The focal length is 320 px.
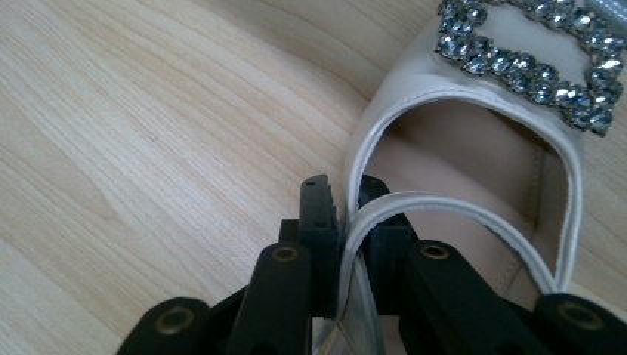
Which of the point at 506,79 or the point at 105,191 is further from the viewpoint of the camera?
the point at 105,191

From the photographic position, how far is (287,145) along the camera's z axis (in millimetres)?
136

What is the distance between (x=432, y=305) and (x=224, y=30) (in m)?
0.133

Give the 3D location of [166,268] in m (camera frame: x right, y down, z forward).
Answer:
(-0.063, 0.039, 0.137)

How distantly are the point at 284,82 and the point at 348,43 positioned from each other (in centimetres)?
3.1

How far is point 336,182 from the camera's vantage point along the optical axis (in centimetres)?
13.4

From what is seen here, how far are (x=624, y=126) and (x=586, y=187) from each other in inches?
1.14

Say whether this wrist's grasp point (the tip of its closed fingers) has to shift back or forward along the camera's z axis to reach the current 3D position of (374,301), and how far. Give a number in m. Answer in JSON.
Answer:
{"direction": "back", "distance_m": 0.035}

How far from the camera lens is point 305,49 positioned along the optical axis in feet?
0.447

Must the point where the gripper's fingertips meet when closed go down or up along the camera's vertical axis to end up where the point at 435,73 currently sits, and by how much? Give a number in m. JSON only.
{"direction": "up", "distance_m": 0.031}

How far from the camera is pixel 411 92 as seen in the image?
7.6 centimetres

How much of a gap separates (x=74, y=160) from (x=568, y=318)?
0.173 meters

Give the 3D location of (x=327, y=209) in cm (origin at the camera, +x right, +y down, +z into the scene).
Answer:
(0.4, 0.8, 8.3)

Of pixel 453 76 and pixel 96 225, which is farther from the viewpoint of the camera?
pixel 96 225

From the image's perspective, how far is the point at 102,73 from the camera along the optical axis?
14.0 cm

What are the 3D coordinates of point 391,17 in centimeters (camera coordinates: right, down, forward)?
(3.3, -6.8, 13.5)

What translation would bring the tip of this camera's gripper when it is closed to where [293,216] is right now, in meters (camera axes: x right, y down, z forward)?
(-0.017, 0.010, 0.022)

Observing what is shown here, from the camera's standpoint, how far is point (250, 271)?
135mm

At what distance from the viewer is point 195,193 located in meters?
0.137

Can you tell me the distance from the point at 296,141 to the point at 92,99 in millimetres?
92

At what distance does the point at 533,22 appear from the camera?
0.310 ft

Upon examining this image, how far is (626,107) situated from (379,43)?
10.3cm

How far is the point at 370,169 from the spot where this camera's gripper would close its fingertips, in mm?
27

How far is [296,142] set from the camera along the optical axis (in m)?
0.135
